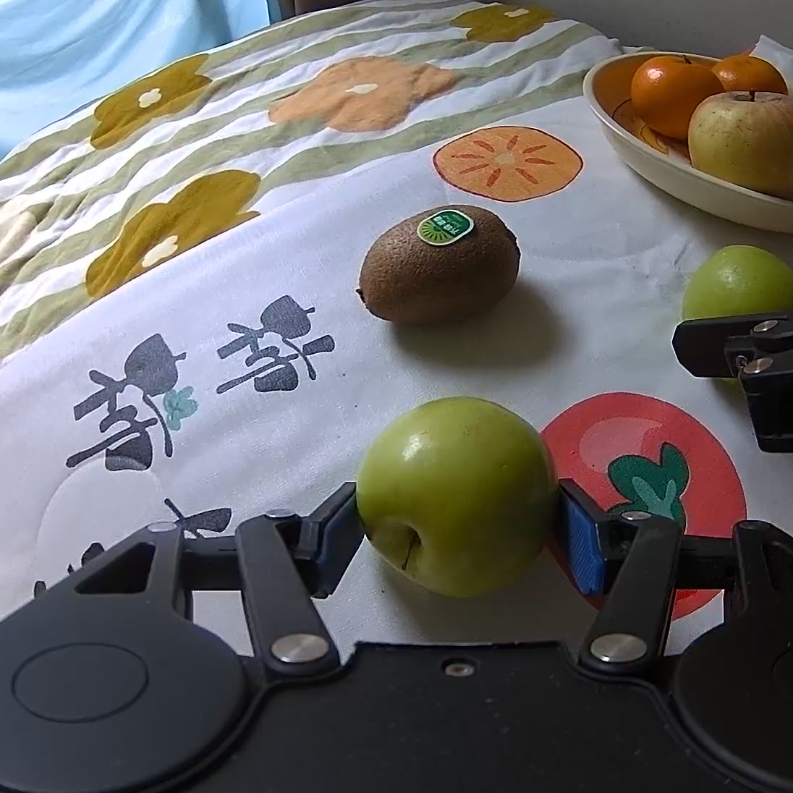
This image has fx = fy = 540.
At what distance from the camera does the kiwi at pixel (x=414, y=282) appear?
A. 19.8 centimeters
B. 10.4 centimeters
A
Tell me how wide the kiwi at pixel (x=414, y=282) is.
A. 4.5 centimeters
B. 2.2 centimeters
A
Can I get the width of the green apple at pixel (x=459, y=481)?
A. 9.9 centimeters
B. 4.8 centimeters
B
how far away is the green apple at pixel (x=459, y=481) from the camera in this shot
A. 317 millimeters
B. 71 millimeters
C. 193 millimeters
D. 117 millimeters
D
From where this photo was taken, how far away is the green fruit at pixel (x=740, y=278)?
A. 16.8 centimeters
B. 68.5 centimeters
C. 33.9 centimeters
A
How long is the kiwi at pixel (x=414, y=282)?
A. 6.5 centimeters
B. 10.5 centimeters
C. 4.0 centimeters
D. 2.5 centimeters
A
